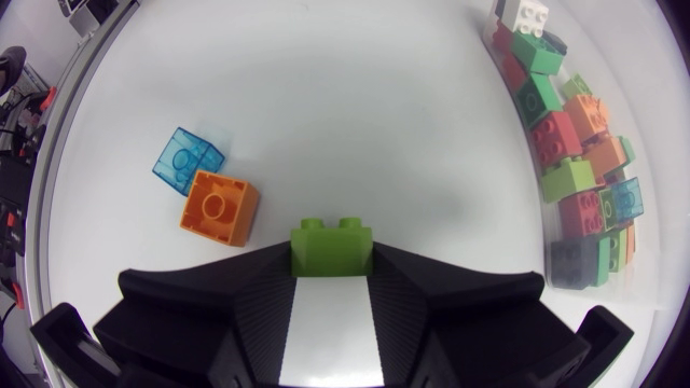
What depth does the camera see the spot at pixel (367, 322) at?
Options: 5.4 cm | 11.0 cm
11.0 cm
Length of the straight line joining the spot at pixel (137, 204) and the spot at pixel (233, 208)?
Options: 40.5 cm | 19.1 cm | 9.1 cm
9.1 cm
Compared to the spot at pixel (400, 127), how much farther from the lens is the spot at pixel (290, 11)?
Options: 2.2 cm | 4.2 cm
4.2 cm
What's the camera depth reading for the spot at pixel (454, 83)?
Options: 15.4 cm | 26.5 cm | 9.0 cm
15.4 cm
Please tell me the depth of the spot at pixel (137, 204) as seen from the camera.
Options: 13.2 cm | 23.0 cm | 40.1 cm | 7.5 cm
13.2 cm
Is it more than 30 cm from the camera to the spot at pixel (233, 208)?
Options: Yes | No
No
